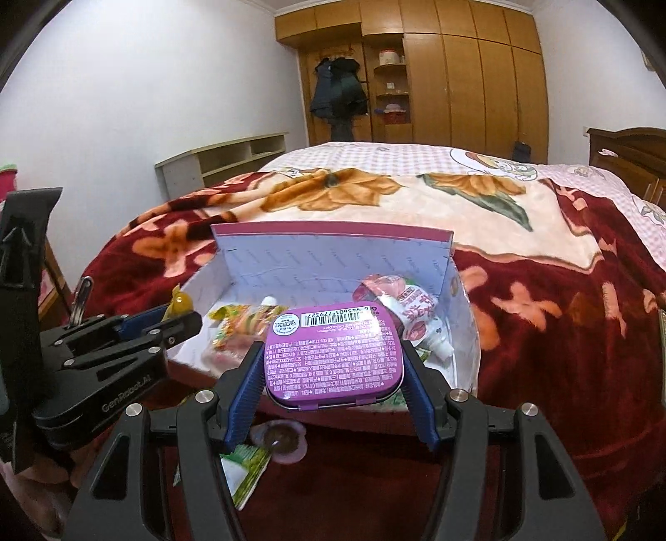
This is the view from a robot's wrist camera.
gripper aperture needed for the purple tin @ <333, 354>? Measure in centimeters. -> 5.7 centimeters
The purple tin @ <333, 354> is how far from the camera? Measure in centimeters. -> 10.1 centimeters
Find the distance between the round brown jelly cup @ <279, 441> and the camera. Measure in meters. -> 0.167 meters
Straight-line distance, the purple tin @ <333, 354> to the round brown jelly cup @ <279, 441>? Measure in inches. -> 4.8 inches
